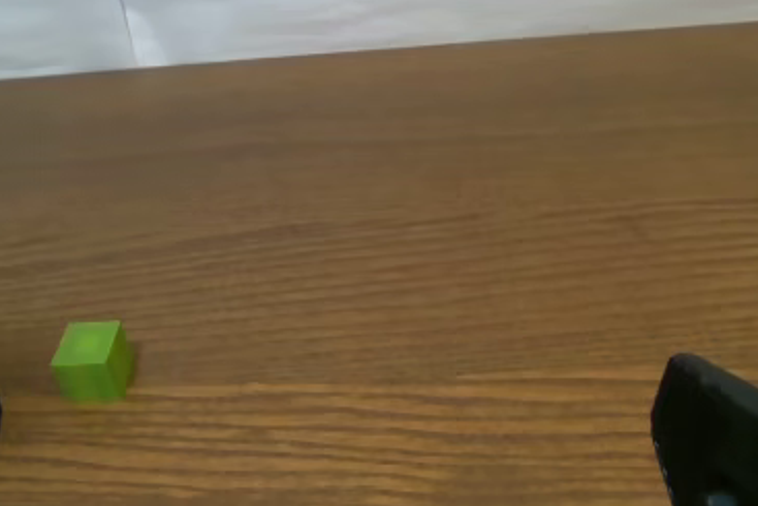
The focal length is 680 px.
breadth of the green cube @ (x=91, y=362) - 0.036 meters
